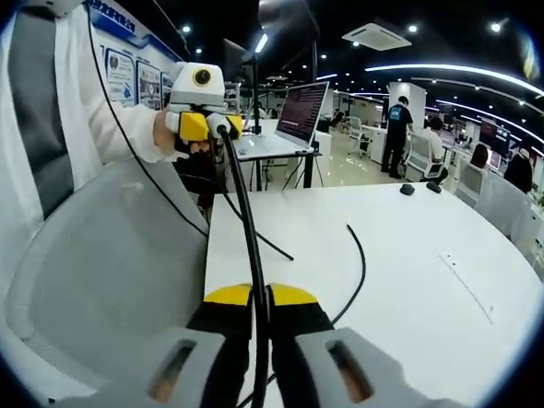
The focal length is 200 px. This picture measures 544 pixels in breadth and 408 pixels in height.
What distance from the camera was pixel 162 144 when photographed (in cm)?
27.2

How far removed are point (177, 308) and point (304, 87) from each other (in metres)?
0.816

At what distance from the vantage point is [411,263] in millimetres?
358

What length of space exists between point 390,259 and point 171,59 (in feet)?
14.129

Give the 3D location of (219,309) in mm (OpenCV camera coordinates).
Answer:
(-23, 47, 75)

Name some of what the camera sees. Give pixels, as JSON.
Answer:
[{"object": "cable", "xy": [245, 206]}]

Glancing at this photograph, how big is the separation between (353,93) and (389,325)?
20.572 ft

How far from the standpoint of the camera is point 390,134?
298.1cm

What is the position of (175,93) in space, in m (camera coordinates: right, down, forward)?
(-0.130, -0.151, 0.210)

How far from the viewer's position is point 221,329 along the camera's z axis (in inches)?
2.43

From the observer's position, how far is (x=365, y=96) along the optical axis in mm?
4789

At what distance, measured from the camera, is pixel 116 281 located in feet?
0.582

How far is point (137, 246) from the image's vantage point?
0.799 ft

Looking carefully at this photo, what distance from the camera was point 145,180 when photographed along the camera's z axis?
30.8 centimetres

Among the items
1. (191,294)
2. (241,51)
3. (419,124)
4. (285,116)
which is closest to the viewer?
(191,294)

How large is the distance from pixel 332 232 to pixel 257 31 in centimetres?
417.1

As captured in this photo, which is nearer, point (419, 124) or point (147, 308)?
point (147, 308)

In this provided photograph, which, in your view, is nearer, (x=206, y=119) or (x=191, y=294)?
(x=206, y=119)
